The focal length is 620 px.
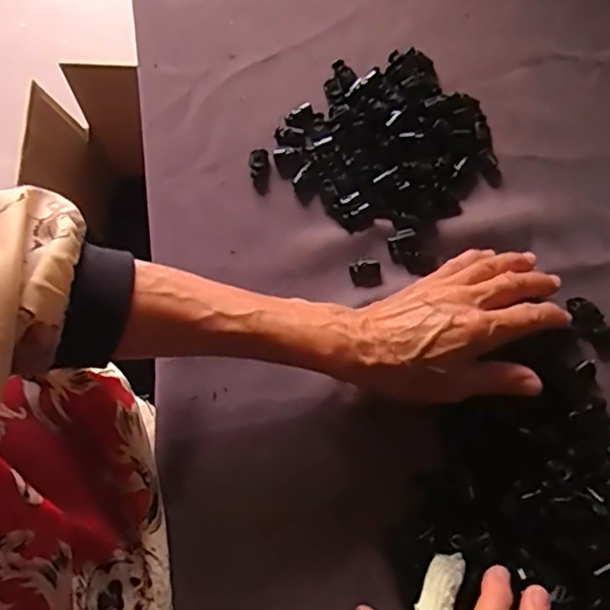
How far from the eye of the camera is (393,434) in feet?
1.290

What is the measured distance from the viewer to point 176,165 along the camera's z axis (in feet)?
1.443

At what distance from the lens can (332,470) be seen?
39.6 cm

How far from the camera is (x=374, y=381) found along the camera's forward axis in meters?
0.355

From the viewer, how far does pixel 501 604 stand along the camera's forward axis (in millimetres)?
337

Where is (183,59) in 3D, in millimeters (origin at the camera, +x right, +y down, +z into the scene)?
(-90, -180, 455)

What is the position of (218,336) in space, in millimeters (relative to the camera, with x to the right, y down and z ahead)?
(-48, 17, 340)

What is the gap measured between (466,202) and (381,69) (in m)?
0.117

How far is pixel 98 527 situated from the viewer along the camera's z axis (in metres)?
0.330

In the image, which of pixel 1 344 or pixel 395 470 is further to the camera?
pixel 395 470

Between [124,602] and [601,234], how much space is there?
1.262 ft

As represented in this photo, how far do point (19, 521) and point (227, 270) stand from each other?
0.215m

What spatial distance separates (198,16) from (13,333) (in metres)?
0.293

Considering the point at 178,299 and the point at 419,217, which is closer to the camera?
the point at 178,299

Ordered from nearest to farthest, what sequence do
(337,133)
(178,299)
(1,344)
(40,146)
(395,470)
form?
1. (1,344)
2. (178,299)
3. (395,470)
4. (337,133)
5. (40,146)

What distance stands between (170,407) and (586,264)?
29.7 cm

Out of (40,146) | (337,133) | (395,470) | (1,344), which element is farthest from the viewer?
(40,146)

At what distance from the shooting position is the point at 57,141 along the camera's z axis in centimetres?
73.1

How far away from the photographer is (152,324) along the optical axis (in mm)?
330

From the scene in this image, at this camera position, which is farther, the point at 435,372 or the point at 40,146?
the point at 40,146

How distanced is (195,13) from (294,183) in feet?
0.504

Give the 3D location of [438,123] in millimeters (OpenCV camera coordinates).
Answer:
(95, -128, 438)

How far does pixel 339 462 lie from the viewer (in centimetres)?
39.6
